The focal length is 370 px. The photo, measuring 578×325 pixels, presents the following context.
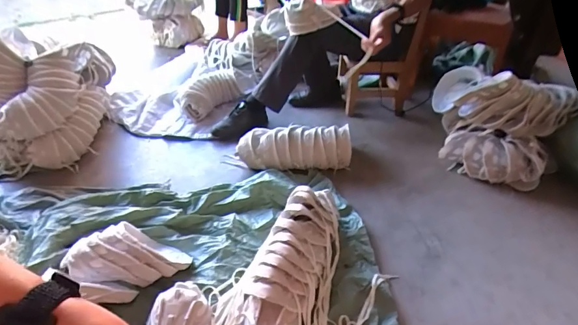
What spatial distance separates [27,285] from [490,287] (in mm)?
1072

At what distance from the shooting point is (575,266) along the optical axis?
1.057m

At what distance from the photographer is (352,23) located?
140.3cm

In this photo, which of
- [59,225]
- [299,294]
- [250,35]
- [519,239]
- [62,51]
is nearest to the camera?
[299,294]

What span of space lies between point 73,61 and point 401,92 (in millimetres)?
1287

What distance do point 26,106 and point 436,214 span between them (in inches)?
53.07

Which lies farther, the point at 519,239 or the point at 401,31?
the point at 401,31

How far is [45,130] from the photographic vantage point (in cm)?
121.7

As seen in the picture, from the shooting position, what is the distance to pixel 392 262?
1.054 meters

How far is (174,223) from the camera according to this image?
1.108 m

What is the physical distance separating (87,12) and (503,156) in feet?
8.081

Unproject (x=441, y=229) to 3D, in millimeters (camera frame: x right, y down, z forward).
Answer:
(468, 207, 1142)

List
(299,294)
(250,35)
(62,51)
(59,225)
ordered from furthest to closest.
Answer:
1. (250,35)
2. (62,51)
3. (59,225)
4. (299,294)

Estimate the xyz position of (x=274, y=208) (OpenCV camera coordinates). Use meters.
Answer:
(-0.047, 0.146, 1.185)

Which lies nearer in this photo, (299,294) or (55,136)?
(299,294)

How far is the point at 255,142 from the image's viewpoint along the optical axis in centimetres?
138.2

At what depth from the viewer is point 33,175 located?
129.3cm

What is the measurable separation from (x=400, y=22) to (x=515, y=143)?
57.3cm

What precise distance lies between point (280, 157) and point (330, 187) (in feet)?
0.695

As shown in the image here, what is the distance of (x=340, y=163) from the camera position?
1.368m

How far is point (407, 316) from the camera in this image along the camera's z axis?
3.078 feet

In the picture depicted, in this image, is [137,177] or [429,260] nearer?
[429,260]

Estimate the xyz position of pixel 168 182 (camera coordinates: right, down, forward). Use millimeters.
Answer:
(-415, 71, 1288)
